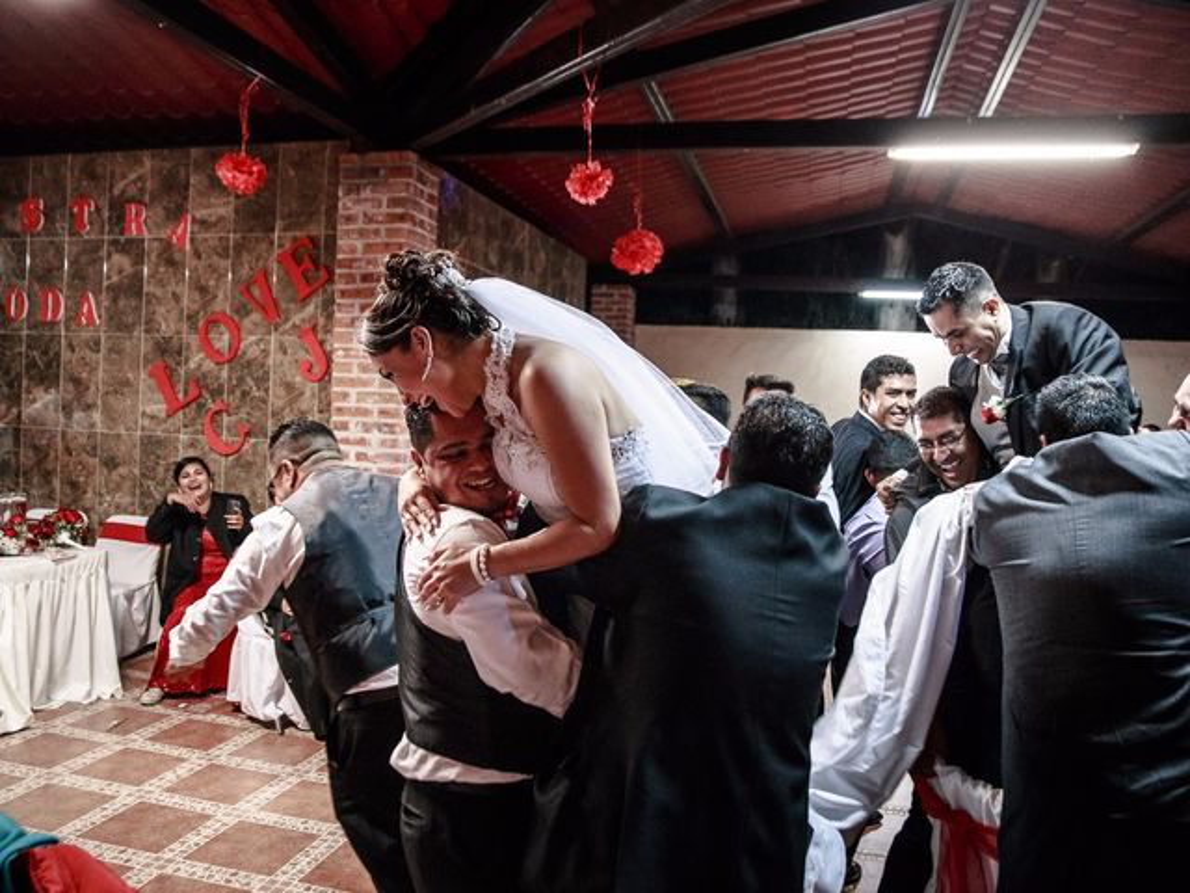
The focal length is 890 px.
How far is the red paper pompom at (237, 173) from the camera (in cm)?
446.9
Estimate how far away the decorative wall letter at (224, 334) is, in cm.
583.6
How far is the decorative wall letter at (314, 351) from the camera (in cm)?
562.1
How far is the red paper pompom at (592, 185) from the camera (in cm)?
471.1
